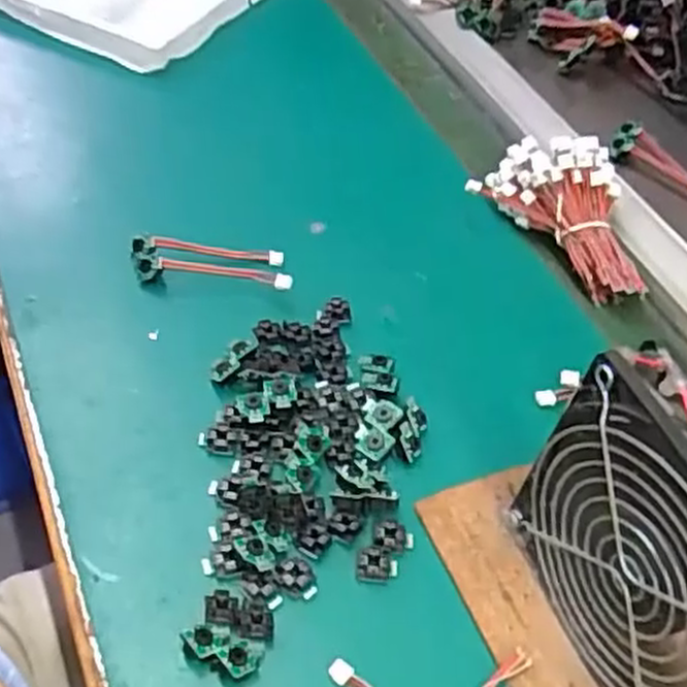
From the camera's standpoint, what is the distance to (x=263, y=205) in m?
0.53

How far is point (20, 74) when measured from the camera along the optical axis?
0.58 metres

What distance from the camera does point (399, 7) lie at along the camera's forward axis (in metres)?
0.65

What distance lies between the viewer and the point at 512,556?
371 millimetres

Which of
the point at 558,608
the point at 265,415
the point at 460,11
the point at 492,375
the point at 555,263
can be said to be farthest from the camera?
the point at 460,11

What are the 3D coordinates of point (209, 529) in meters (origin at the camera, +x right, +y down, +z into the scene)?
(-0.060, 0.084, 0.361)

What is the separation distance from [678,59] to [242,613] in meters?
0.52

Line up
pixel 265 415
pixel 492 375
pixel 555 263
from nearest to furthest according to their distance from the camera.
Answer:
pixel 265 415
pixel 492 375
pixel 555 263

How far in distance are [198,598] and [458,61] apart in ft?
1.41

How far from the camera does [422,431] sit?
403 millimetres

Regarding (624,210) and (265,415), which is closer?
(265,415)

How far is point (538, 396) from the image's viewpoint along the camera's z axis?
0.43 m

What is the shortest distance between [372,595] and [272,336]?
14.8 cm

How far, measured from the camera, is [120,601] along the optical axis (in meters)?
0.34

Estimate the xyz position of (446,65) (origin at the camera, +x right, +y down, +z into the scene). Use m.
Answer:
(0.073, -0.201, 0.619)

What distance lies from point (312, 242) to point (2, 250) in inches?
7.10

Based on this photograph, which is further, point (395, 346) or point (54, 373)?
point (395, 346)

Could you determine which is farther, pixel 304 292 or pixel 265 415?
pixel 304 292

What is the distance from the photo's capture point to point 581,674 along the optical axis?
33.9cm

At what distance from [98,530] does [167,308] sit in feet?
0.45

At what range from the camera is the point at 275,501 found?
0.36 metres

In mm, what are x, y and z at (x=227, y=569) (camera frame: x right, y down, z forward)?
(-50, 98, 348)

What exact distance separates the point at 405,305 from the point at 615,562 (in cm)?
20.8
